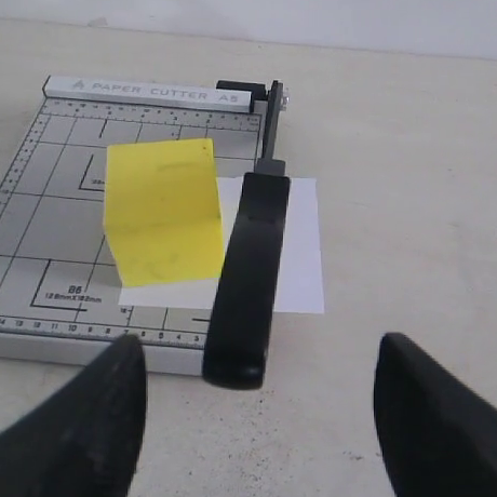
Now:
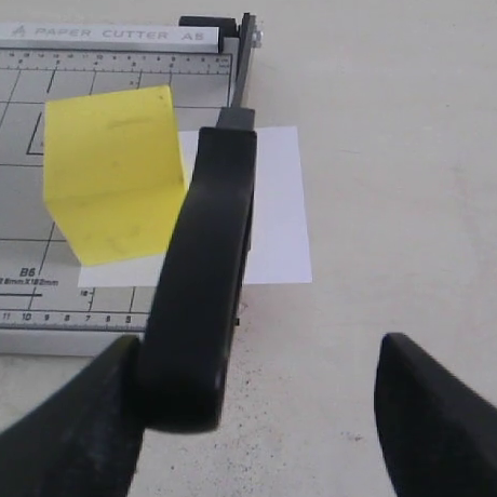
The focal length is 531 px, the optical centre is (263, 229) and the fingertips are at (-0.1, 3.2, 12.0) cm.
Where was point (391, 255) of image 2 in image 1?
[395, 296]
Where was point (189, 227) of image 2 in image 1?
[238, 247]
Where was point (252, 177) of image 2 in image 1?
[285, 213]
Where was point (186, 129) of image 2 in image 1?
[222, 175]
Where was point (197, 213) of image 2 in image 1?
[243, 237]
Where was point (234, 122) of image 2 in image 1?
[269, 170]
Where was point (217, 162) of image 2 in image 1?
[258, 199]
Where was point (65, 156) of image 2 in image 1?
[122, 190]
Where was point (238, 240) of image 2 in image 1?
[276, 259]
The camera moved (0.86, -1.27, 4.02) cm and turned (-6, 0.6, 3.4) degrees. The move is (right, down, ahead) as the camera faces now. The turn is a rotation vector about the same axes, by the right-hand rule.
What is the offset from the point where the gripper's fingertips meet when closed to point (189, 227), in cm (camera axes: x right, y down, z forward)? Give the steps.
Same point in image 1: (238, 247)
Lens distortion: small
Corrected for the turn = (238, 247) rotated by (6, -0.6, -3.4) degrees = (232, 193)
Shift in x = 232 - 189 = 43 px
Pixels from centre = 232 - 263 = -31 px
Depth = (focal length * move right - pixels from centre * move ahead) / shift = (531 * 0.86 - (-31) * 4.02) / 43 = (456.66 - (-124.62)) / 43 = 581.28 / 43 = 13.5 cm
Right of the camera = (x - centre x) * depth / focal length = (189 - 263) * 13.5 / 531 = -1.9 cm
Down from the camera = (y - centre y) * depth / focal length = (227 - 229) * 13.5 / 531 = -0.1 cm
From the fingertips = (right, down, depth) - fingertips = (-1.9, -0.1, 13.5) - (-0.1, 3.2, 12.0) = (-1.8, -3.3, 1.5) cm
Between the fingers? no
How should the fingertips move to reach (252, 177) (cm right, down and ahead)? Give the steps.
Same point in image 1: (285, 213)
Lens distortion: small
Corrected for the turn = (285, 213) rotated by (6, -0.6, -3.4) degrees = (277, 156)
Shift in x = 277 - 252 = 25 px
Pixels from centre = 277 - 263 = 14 px
Depth = (focal length * move right - pixels from centre * move ahead) / shift = (531 * 0.86 - 14 * 4.02) / 25 = (456.66 - 56.28) / 25 = 400.38 / 25 = 16.0 cm
Right of the camera = (x - centre x) * depth / focal length = (252 - 263) * 16.0 / 531 = -0.3 cm
Down from the camera = (y - centre y) * depth / focal length = (177 - 229) * 16.0 / 531 = -1.6 cm
From the fingertips = (right, down, depth) - fingertips = (-0.3, -1.6, 16.0) - (-0.1, 3.2, 12.0) = (-0.2, -4.8, 4.0) cm
Between the fingers? no
